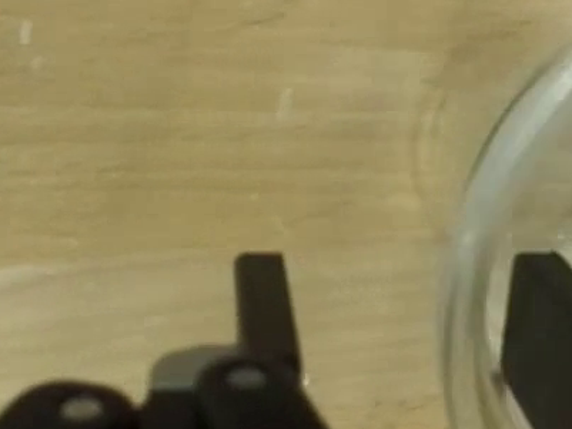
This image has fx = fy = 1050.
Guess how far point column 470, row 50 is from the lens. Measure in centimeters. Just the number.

23.4

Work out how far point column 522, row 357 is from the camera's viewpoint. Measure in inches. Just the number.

6.6

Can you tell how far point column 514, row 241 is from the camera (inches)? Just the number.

9.6

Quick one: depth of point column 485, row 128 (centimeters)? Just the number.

23.9

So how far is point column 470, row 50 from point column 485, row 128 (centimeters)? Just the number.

1.8

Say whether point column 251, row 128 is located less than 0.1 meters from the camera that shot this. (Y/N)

N.

